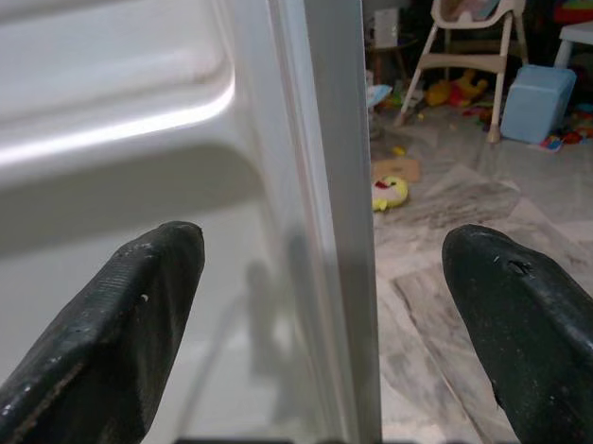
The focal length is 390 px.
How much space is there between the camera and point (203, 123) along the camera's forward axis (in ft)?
0.460

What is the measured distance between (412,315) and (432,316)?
0.167 ft

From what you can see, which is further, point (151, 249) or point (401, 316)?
point (401, 316)

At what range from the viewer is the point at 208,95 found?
142mm

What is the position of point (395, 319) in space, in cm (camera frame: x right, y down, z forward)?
(26.3, 25.9, 101.9)

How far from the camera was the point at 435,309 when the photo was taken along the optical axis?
102.8 centimetres

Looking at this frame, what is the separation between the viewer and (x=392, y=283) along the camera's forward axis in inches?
43.06

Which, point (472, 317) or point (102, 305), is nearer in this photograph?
point (102, 305)

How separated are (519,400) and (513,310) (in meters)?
0.017

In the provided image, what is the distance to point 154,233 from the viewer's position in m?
0.085

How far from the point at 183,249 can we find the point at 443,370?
3.237 ft

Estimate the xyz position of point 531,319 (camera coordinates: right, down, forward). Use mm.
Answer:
(41, 17, 67)

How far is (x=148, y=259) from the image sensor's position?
0.236 feet

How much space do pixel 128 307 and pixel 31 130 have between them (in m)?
0.114

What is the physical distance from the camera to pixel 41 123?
0.141 metres

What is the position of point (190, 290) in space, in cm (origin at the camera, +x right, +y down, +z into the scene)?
(-2.5, 1.6, 9.1)

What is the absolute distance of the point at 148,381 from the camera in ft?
0.228

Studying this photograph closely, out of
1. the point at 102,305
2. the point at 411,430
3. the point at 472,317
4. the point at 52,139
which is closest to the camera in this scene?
the point at 102,305

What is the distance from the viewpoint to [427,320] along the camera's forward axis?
101.0 cm

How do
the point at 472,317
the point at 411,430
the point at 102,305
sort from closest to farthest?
the point at 102,305
the point at 472,317
the point at 411,430

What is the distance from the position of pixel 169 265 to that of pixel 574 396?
0.073 meters

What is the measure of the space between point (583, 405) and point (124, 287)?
7.7 cm

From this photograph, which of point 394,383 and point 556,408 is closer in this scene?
point 556,408
